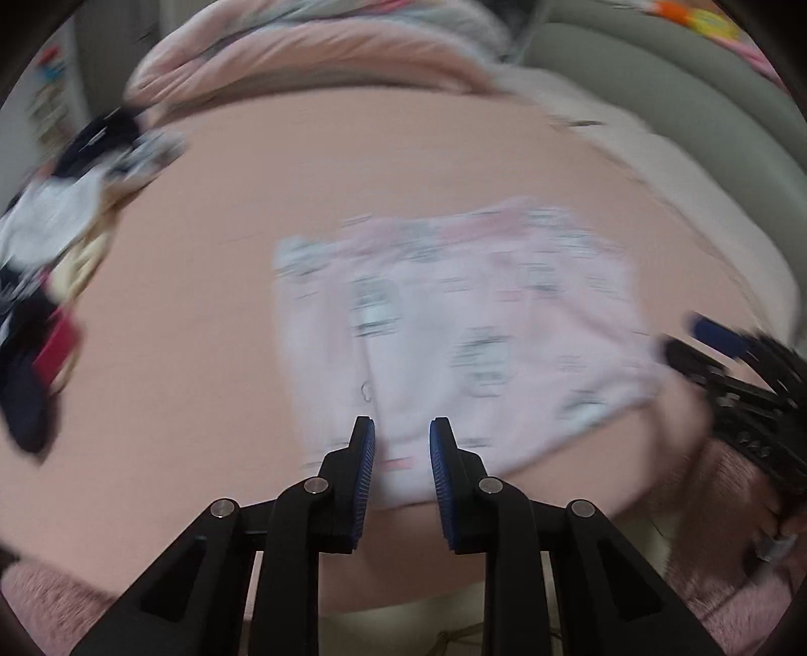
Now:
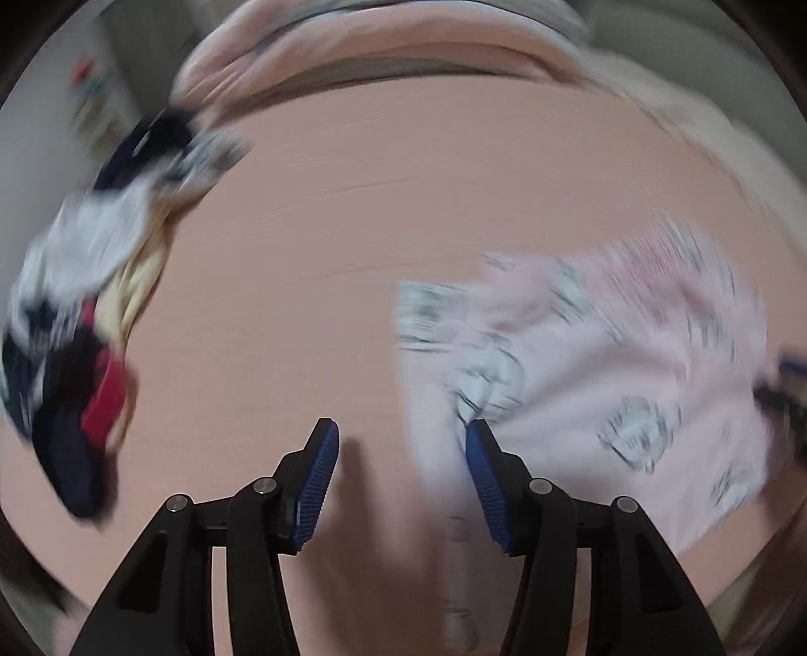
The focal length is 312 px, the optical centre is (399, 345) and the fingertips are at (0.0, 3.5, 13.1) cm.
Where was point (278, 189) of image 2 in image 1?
[211, 184]
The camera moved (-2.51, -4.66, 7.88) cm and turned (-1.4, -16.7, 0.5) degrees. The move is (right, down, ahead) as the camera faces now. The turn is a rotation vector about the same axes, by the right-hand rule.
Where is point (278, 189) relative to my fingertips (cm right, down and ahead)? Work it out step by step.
Same point in image 1: (211, 184)
Lens distortion: too large to triangulate
Depth by eye: about 26.7 cm
Right of the camera: about -12.1 cm
Down from the camera: about -15.5 cm
Offset = (right, down, depth) - fingertips = (-12.1, -15.5, 26.7) - (0.0, 3.5, 13.1) = (-12.1, -19.0, 13.6) cm
Would closing now pinch that exact spot? no
